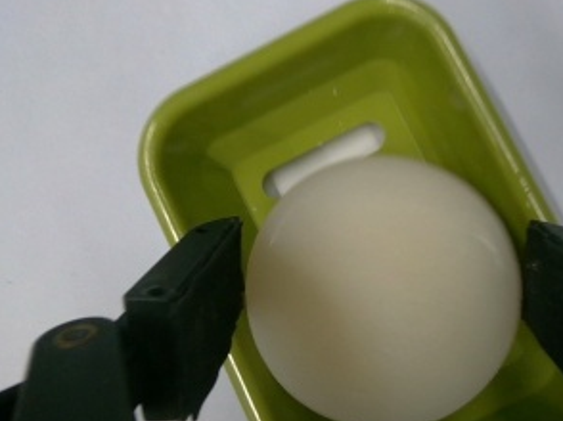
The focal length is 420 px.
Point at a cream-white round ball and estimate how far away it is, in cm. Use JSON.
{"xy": [383, 282], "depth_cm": 9.5}
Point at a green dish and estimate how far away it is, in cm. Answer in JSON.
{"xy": [370, 66], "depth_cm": 12.8}
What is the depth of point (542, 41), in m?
0.138
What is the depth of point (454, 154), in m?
0.122
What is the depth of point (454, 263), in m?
0.094
